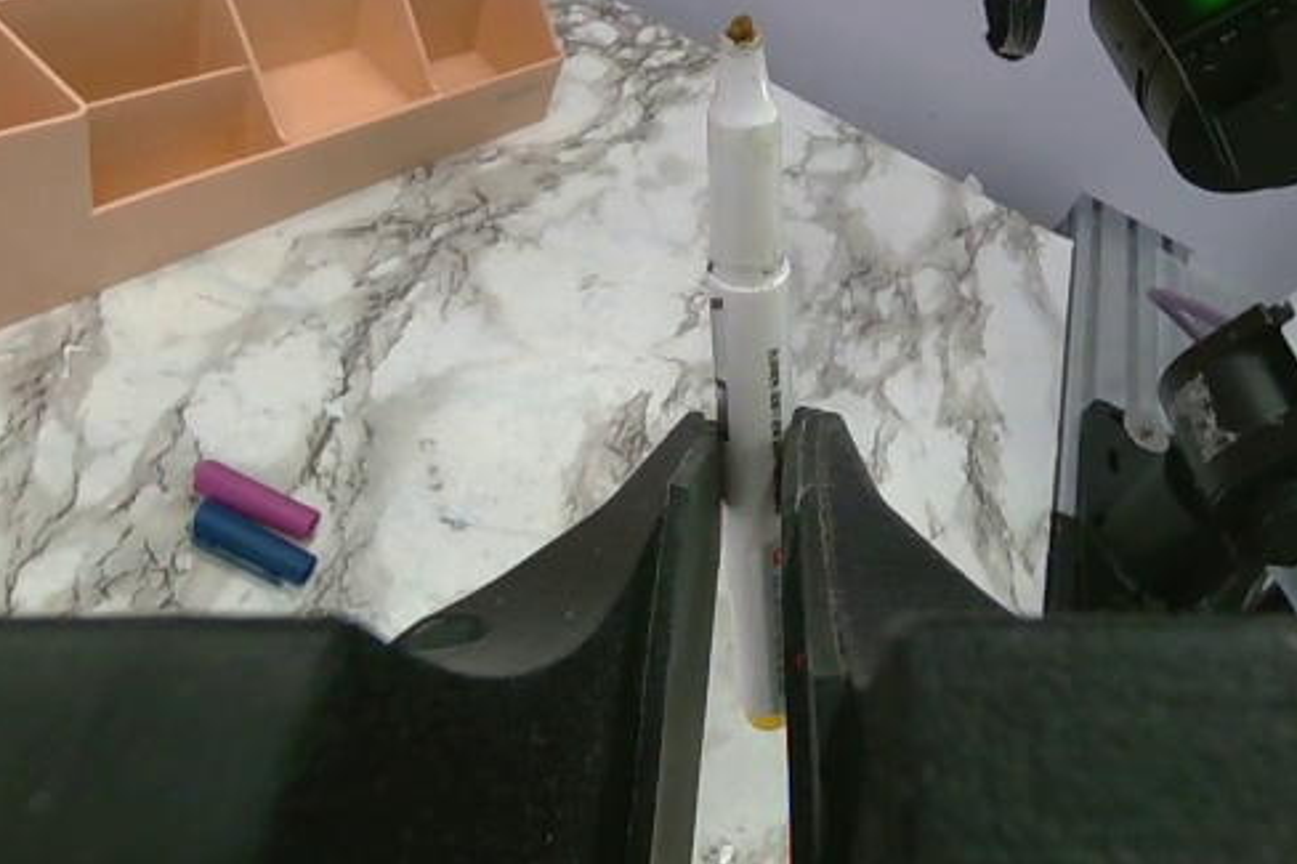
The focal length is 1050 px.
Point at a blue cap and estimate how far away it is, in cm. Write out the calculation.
Location: (224, 533)
Edge pixels: (195, 517), (309, 574)
Size in the image = sqrt((309 - 195)**2 + (574 - 517)**2) = 127 px
True size ~ 4.1 cm
Depth = focal length * true size / size in the image = 1050 * 4.1 / 127 = 33.9 cm
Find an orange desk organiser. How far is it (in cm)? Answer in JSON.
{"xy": [152, 105], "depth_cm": 39.2}
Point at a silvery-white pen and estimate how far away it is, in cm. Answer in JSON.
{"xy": [745, 126], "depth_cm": 11.3}
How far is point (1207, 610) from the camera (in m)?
0.489
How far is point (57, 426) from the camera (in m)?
0.352
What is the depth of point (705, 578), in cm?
11.8
